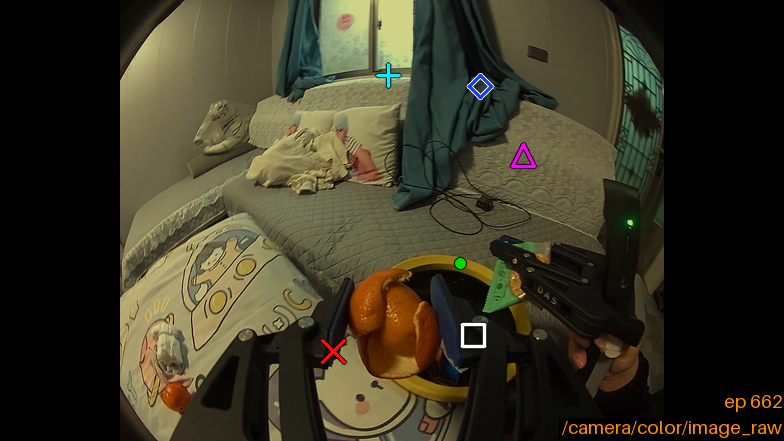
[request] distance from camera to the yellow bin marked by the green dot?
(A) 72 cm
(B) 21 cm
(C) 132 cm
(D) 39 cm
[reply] (D)
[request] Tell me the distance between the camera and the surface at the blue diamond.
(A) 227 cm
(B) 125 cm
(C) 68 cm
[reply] (C)
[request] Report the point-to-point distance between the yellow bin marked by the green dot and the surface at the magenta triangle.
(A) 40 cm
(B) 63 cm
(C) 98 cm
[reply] (B)
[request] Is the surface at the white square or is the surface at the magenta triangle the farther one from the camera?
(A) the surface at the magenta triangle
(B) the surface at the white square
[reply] (A)
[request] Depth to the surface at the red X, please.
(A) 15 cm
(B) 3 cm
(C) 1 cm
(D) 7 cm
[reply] (D)
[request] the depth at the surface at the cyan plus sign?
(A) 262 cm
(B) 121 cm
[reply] (B)
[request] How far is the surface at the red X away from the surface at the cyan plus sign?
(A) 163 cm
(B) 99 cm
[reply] (A)
